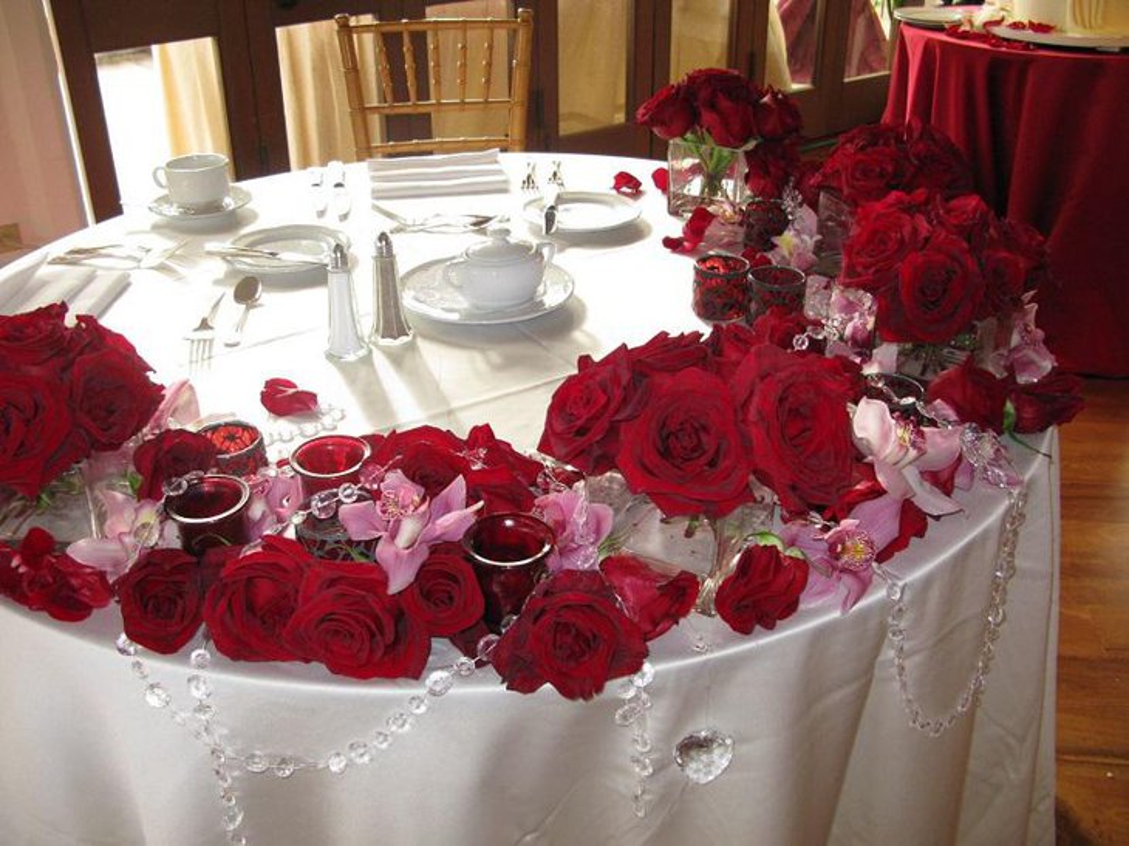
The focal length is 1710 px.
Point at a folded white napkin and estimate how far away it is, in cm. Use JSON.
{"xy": [438, 175], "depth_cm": 233.9}
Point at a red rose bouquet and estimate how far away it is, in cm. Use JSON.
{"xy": [723, 138], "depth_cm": 206.1}
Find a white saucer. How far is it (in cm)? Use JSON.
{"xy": [461, 311], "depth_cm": 191.6}
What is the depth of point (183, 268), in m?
2.057
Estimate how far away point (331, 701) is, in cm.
143.2
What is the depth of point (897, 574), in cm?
153.4
